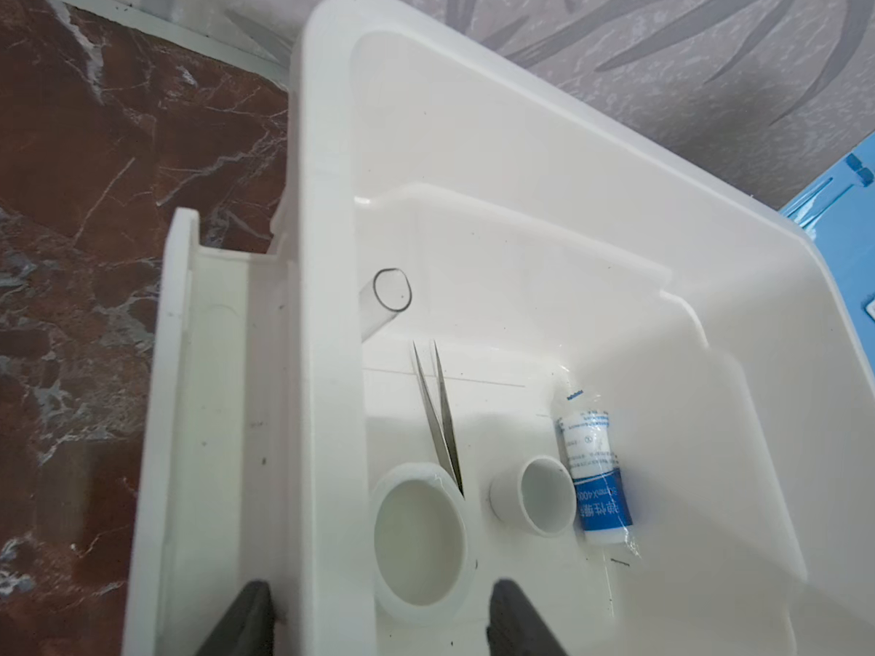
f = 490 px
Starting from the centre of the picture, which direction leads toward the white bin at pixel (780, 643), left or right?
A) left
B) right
B) right
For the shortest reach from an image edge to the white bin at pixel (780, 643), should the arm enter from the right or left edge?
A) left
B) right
B) right
